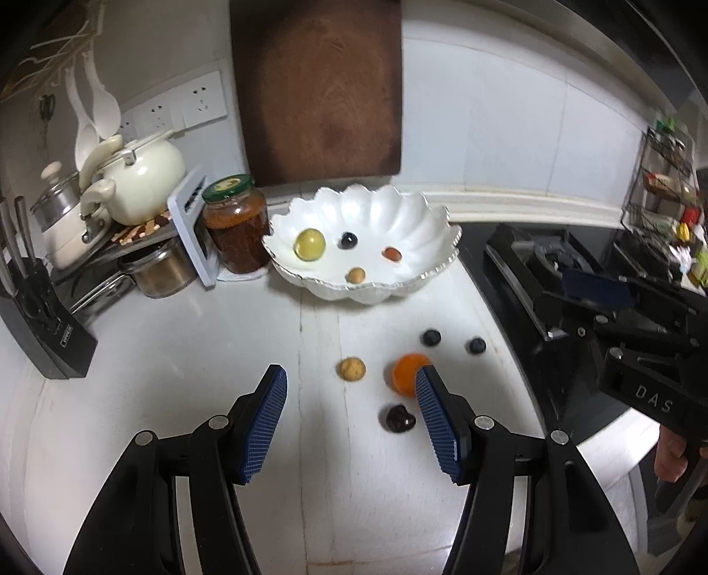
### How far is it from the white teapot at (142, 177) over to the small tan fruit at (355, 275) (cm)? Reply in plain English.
Measured in 3D, the distance from the white teapot at (142, 177) to the small tan fruit at (355, 275) is 35.4 centimeters.

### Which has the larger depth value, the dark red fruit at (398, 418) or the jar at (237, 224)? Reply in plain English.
Comparing the dark red fruit at (398, 418) with the jar at (237, 224), the object at greater depth is the jar.

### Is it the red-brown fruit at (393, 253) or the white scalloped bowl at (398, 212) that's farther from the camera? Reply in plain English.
Of the two, the red-brown fruit at (393, 253) and the white scalloped bowl at (398, 212), the farther is the white scalloped bowl.

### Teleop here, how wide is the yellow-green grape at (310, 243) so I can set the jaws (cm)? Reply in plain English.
Width-wise, the yellow-green grape at (310, 243) comes in at 4.9 centimeters.

